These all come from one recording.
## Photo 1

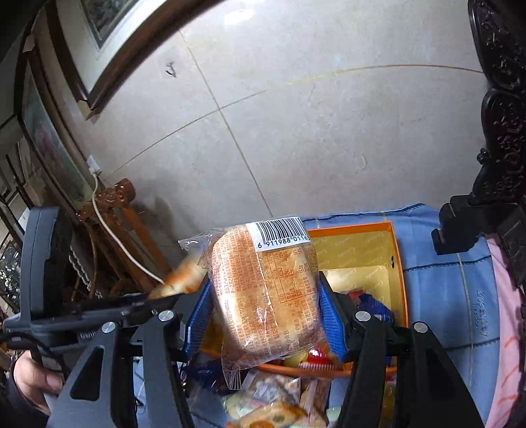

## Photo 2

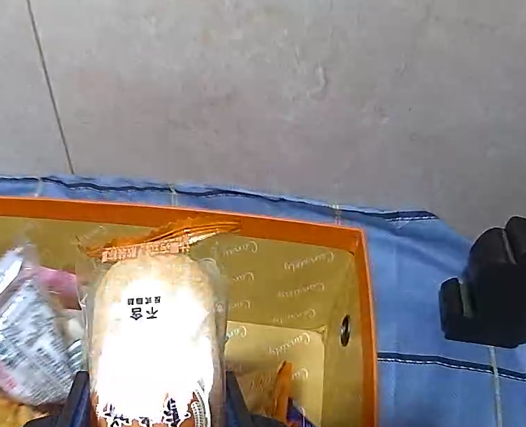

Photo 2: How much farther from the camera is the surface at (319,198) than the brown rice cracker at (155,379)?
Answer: Roughly 301 millimetres.
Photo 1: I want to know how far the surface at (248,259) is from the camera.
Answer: Somewhere near 101 millimetres.
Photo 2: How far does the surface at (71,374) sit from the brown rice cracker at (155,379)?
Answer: Close to 134 millimetres.
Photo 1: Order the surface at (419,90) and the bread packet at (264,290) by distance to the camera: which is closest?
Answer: Going with the bread packet at (264,290).
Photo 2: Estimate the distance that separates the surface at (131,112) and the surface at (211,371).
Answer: It's about 302 millimetres.
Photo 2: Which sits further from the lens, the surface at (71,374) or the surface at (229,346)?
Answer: The more distant is the surface at (229,346).
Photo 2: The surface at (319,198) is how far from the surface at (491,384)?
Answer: Looks like 227 millimetres.
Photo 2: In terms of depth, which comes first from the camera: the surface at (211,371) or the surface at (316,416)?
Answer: The surface at (211,371) is closer.
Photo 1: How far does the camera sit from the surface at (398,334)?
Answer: Roughly 61 millimetres from the viewpoint.
